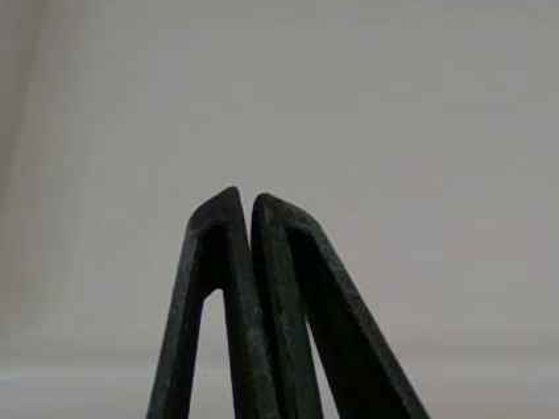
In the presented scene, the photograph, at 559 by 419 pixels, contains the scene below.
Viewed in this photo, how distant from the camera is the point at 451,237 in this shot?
258 millimetres

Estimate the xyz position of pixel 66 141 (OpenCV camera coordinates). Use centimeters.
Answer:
(-7.2, -2.2, 27.9)

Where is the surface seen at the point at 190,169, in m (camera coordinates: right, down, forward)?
(-0.029, -0.013, 0.273)

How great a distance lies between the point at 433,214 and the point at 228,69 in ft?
0.334

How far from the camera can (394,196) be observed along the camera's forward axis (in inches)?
10.62

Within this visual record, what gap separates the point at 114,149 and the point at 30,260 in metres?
0.057

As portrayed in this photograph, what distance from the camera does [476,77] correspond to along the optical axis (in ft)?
1.079

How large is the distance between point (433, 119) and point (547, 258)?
73 mm

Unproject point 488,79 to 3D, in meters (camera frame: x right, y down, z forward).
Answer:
(0.076, -0.048, 0.328)

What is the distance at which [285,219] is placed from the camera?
12.2cm

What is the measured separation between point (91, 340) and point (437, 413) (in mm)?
87

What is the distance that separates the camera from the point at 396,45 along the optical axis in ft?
1.124

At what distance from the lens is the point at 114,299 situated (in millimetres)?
227

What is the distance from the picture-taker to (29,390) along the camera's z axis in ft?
0.630

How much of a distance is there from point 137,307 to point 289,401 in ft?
0.462

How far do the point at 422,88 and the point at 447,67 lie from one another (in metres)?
0.020

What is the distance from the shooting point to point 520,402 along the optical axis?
206 mm

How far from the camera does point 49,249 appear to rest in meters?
0.239
